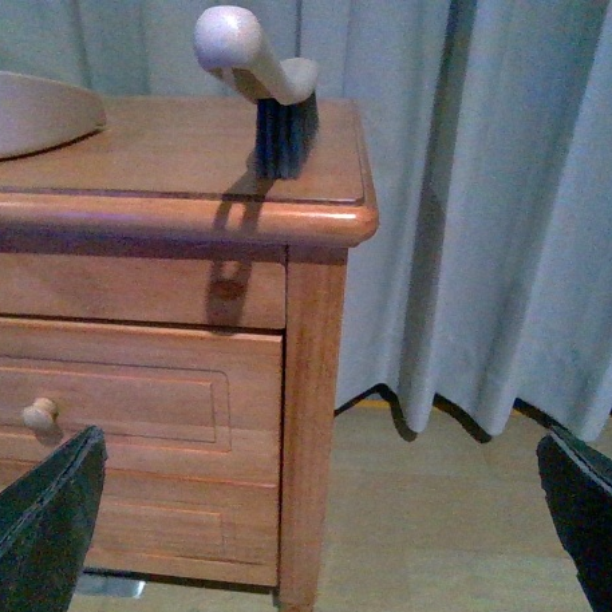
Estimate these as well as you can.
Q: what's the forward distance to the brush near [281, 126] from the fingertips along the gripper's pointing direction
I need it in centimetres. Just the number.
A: 28.4
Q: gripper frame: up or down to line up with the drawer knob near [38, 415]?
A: down
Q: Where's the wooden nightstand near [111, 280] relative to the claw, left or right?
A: left
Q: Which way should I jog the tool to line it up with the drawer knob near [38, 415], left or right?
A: left
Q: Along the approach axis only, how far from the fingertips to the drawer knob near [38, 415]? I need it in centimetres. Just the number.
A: 25.5
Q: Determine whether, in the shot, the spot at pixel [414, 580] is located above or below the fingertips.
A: below
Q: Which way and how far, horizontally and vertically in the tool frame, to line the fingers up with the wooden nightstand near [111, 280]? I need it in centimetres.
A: 11.9 to the left, 8.3 down
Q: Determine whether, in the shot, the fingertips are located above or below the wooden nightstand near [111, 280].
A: below
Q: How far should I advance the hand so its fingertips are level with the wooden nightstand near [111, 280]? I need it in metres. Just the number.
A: 0.251
